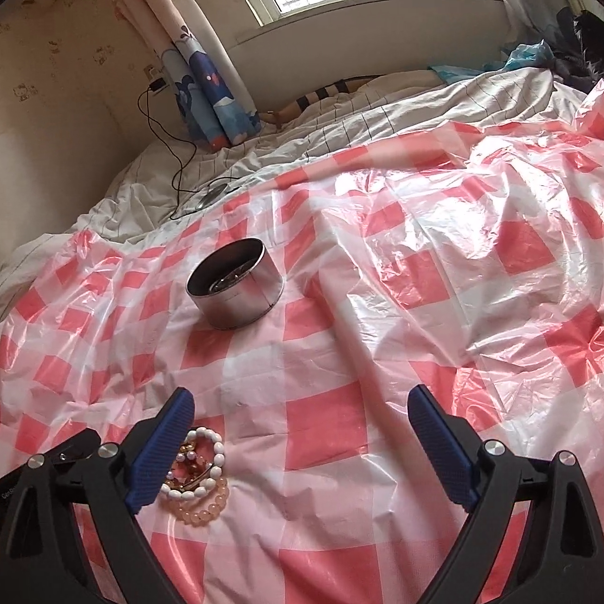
Question: I need the width of the metal tin at pixel <235, 285>.
A. 27.2 centimetres
B. 15.6 centimetres
C. 8.9 centimetres
Answer: C

Question: Tell me how far it is between the red-and-white checked plastic sheet at pixel <498, 267> and the metal tin at pixel <235, 285>.
A. 15.6 centimetres
B. 23.2 centimetres
Answer: B

